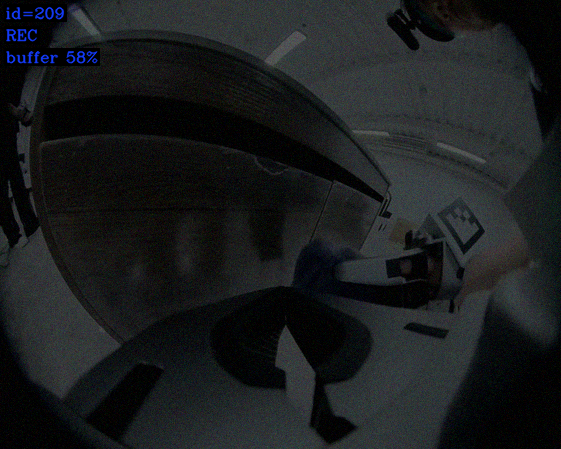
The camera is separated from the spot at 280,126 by 12.0 centimeters.
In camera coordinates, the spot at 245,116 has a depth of 9.8 centimeters.
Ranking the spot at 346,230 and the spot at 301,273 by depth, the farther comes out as the spot at 346,230.
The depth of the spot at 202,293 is 16.0 centimeters.
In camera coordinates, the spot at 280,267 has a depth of 23.8 centimeters.
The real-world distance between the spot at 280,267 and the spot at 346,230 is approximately 21.8 centimeters.
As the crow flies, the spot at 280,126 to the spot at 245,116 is 3.8 centimeters.
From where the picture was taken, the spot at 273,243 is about 19.8 centimeters away.
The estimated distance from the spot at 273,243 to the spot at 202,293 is 12.7 centimeters.
